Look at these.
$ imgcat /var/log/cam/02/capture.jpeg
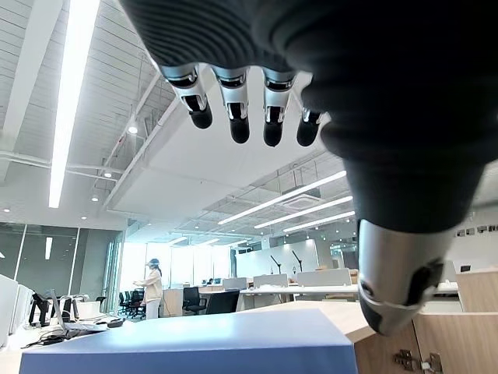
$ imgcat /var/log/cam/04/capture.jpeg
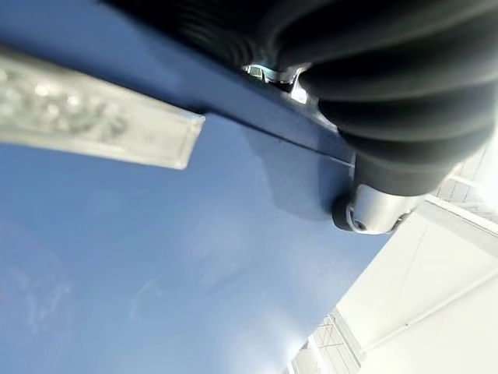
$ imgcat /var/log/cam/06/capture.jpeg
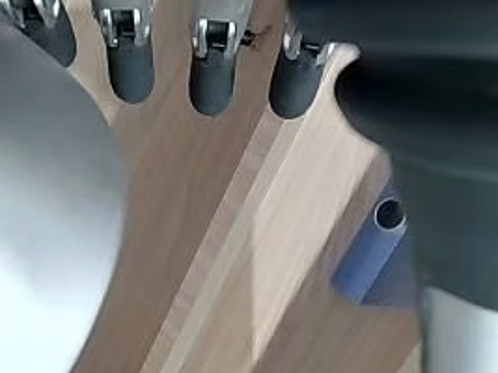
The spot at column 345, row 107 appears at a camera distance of 71 mm.
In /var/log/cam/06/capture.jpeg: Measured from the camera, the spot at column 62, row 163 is 79 mm away.
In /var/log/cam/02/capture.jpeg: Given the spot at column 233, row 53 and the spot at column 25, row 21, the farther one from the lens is the spot at column 25, row 21.
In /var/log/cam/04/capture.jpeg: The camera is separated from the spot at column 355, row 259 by 153 mm.
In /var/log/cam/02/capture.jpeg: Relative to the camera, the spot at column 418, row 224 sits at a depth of 61 mm.
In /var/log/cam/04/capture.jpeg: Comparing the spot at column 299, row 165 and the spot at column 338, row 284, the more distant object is the spot at column 338, row 284.
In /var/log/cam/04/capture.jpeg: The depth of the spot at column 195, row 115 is 62 mm.
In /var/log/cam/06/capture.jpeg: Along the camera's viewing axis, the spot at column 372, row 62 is 66 mm out.
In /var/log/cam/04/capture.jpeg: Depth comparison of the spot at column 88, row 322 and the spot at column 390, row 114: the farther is the spot at column 88, row 322.
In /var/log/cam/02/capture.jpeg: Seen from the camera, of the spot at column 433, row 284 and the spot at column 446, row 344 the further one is the spot at column 446, row 344.
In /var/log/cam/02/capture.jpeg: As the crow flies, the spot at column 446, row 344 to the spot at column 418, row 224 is 722 mm.
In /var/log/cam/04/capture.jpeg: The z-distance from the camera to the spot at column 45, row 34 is 42 mm.
